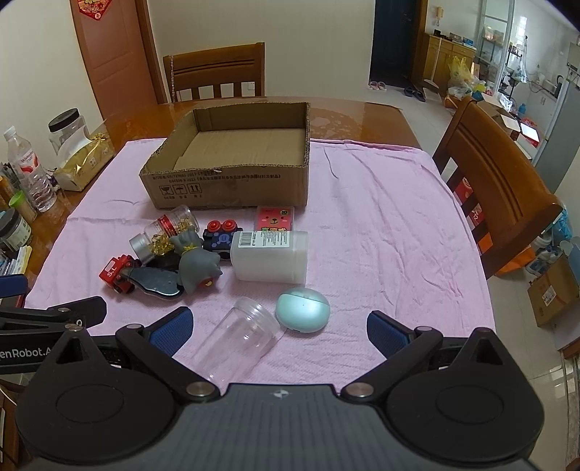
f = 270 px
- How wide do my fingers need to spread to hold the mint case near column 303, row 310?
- 60 millimetres
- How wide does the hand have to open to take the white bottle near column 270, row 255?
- 82 millimetres
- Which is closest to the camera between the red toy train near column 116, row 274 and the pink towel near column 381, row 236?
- the red toy train
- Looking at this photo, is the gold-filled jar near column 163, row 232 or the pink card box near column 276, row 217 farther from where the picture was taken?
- the pink card box
